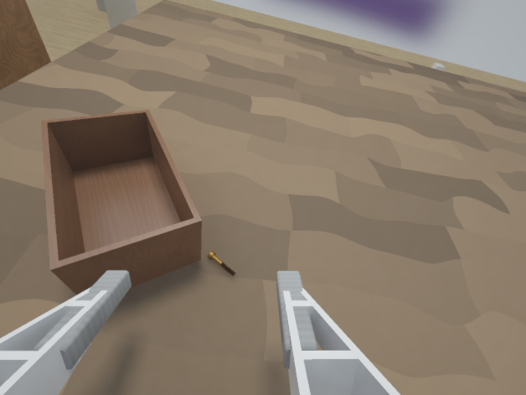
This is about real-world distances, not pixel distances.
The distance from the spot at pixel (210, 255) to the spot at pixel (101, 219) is 3 inches.
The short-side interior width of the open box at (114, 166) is 2 inches.
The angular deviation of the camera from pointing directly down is 42 degrees.
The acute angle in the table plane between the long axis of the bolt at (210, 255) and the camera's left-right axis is 36 degrees.
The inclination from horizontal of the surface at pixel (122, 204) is 0 degrees.
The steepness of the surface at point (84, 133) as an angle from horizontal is 90 degrees.
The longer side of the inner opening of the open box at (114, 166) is 4 inches.
